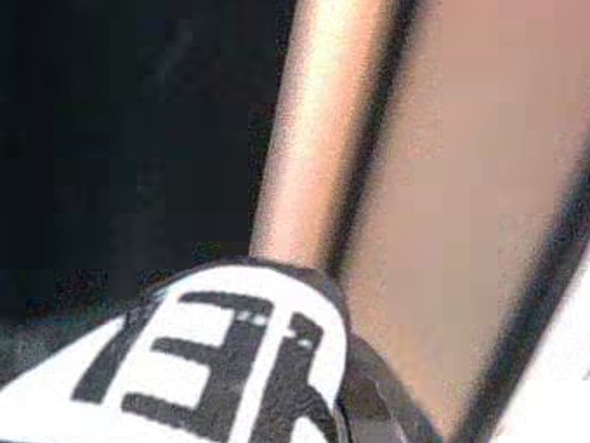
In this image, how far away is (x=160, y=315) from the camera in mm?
78

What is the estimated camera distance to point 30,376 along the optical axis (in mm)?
72

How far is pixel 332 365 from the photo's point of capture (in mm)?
83

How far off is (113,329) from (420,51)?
819 mm

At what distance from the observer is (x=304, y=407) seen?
2.93 inches

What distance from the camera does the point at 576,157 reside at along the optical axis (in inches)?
36.67

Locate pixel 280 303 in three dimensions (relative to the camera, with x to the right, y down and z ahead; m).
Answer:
(-0.002, 0.010, 0.086)

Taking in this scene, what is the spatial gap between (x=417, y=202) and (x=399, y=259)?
8.2 cm

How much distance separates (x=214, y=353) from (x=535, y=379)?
3.737 feet

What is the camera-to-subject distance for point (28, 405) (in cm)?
6.8

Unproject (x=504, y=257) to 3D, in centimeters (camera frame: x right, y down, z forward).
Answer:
(27.9, 5.1, 97.7)

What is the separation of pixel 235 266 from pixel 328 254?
32.85 inches

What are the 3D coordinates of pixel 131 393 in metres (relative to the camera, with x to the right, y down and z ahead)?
(-0.017, 0.018, 0.069)

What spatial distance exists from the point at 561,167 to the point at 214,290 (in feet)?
3.01

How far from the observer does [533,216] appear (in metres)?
0.96

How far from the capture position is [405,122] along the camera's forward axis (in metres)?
0.88

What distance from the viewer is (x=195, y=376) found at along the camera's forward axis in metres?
0.07

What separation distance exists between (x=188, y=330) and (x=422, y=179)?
0.85 m
